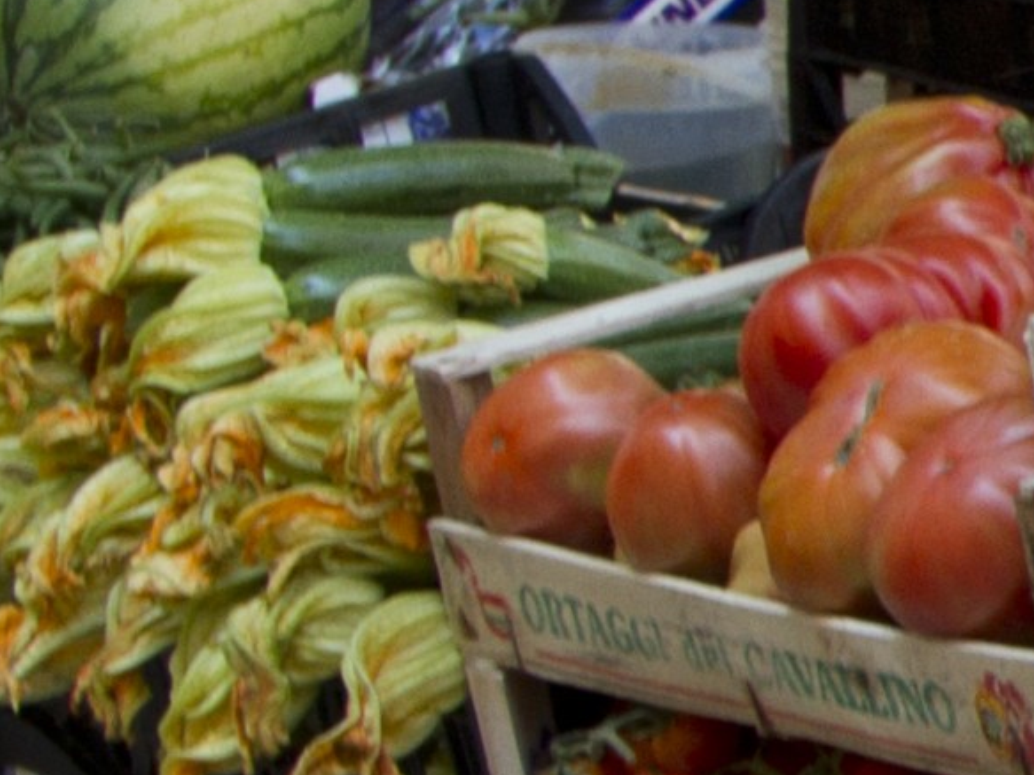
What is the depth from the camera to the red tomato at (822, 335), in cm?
188.6
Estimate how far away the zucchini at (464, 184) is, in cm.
233.9
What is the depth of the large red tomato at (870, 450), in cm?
183.0
